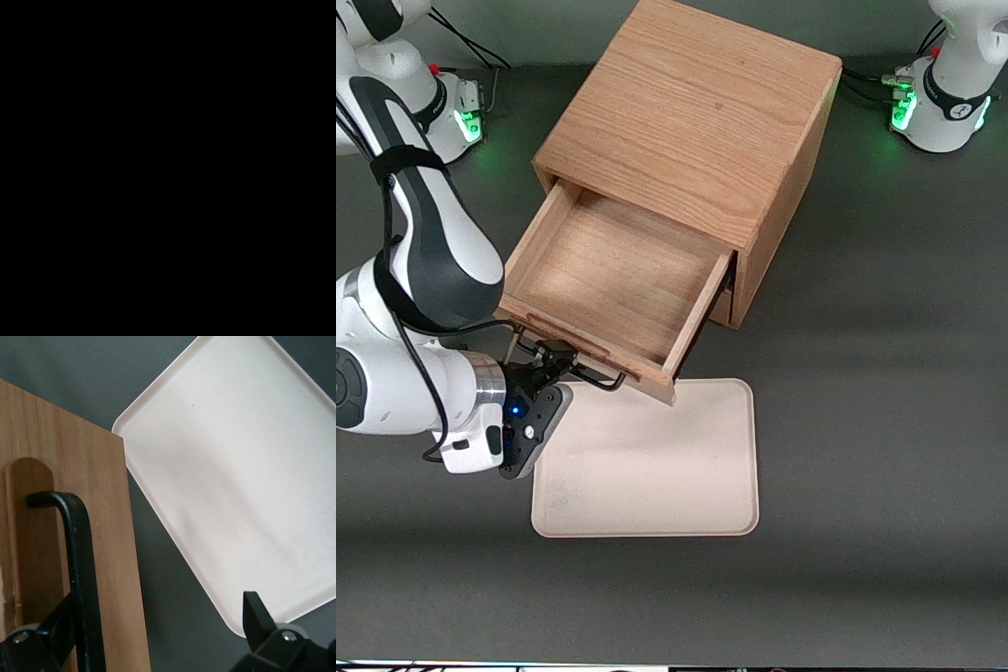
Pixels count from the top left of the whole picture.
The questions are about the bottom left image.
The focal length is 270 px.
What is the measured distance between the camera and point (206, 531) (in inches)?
15.09

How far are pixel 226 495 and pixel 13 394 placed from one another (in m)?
0.28

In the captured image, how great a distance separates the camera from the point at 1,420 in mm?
149

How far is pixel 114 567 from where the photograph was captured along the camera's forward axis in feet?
0.67

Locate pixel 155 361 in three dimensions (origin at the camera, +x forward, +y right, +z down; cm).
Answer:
(42.2, -1.9, -22.4)

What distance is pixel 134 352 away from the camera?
439 mm

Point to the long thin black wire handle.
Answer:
[84, 567]

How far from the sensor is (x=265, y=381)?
35.1 cm

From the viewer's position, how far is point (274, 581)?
0.34m

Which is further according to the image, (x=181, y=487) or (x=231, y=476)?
(x=181, y=487)

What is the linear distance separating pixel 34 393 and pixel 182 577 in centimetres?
45.8

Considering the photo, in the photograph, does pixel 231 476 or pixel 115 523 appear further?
pixel 231 476

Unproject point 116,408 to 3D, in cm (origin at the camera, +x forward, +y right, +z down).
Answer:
(45.4, -8.6, -16.0)

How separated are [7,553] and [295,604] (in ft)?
1.07

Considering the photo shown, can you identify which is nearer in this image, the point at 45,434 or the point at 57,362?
the point at 45,434

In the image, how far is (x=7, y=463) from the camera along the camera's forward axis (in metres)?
0.15

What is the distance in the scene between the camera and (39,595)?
0.470 feet

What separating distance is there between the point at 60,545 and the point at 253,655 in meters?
0.12
